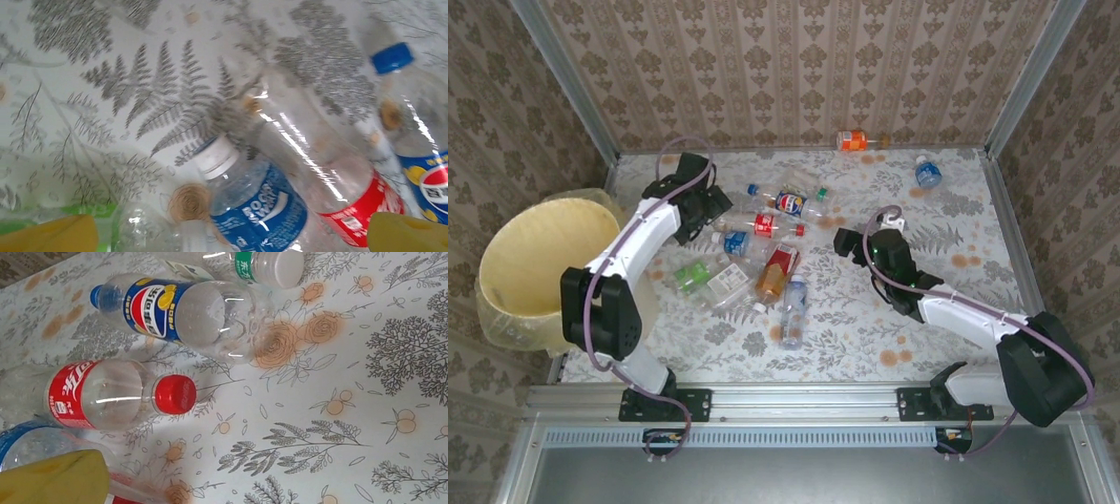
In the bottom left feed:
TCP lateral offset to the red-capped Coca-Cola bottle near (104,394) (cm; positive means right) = -13.7
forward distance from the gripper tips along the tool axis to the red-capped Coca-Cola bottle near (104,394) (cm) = 16.0
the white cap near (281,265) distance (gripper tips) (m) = 0.206
